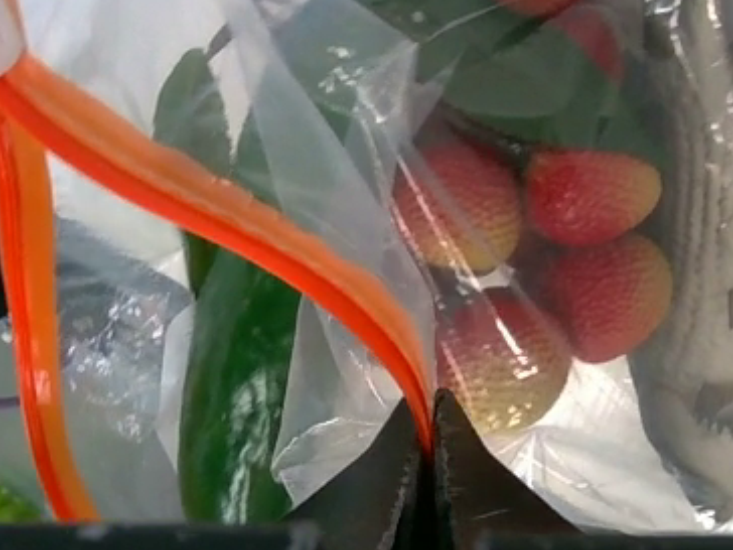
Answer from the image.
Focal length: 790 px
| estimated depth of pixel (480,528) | 8.1 centimetres |
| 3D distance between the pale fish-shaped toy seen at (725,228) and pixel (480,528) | 17.9 centimetres |
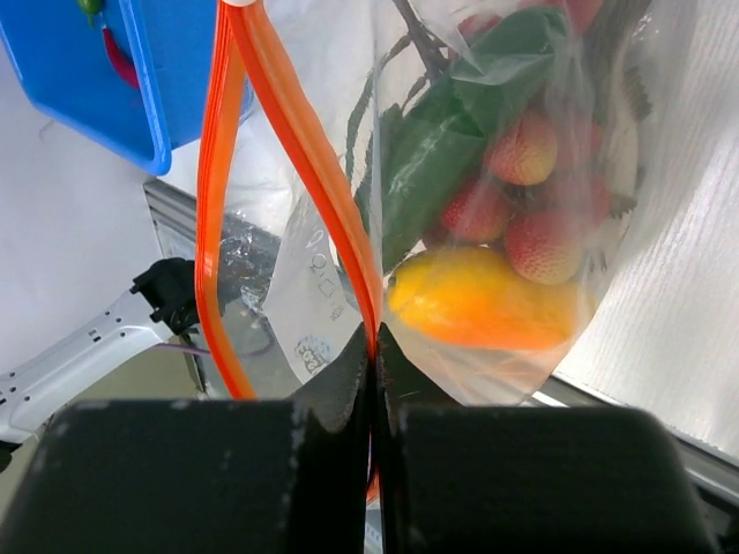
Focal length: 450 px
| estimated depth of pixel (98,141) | 52.0 centimetres |
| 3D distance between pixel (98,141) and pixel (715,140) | 59.4 centimetres |
